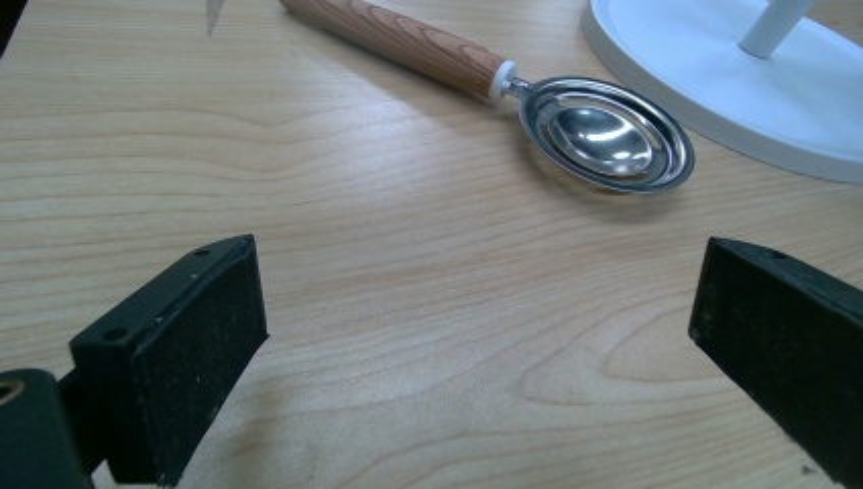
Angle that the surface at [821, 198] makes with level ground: 0°
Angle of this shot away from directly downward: 39°
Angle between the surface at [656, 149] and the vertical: 87°
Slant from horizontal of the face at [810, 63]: 1°
